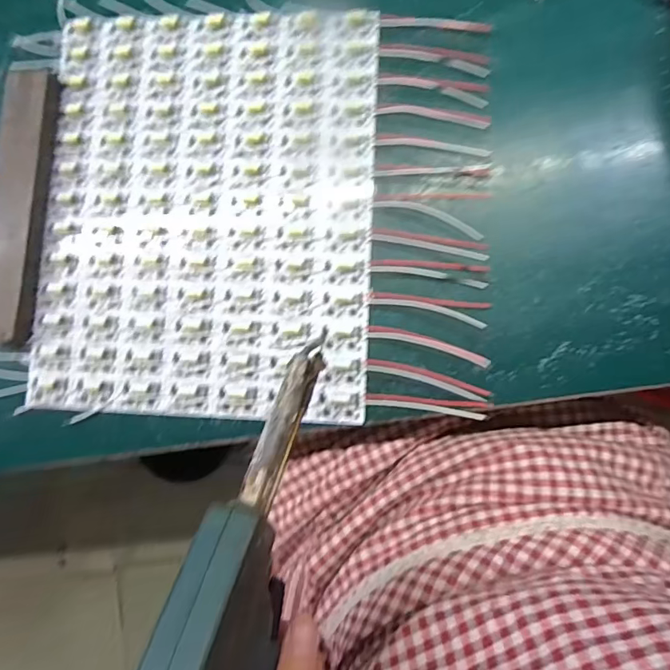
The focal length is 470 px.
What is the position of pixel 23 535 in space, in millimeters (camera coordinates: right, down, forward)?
(-816, 517, 1340)

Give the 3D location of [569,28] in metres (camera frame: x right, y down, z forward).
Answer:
(0.163, -0.213, 0.296)

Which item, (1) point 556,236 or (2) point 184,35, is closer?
(1) point 556,236

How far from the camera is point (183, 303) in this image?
1.107ft

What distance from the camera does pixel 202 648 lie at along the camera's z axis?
0.620 feet

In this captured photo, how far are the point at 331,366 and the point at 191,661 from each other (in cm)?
17.4

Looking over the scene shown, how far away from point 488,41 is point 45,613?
1.721 metres

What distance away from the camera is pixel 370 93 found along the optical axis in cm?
31.7

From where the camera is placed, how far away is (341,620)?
0.356m

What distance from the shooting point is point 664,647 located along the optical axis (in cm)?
19.1

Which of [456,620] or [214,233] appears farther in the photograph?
[214,233]

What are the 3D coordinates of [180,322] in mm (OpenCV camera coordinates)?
(-109, -11, 338)

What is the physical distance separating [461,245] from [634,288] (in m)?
0.114

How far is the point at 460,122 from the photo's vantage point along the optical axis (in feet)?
1.004

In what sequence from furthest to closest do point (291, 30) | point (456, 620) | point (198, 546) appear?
point (291, 30) → point (456, 620) → point (198, 546)

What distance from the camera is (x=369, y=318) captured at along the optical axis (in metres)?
0.319

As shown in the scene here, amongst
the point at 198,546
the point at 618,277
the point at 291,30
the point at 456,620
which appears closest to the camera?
the point at 198,546

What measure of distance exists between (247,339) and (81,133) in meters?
0.201

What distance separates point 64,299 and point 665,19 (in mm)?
467

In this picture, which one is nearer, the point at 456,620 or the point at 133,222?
the point at 456,620

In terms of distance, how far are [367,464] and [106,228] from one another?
266mm

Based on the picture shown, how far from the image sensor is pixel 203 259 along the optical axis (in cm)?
33.6

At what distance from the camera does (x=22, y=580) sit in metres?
1.359
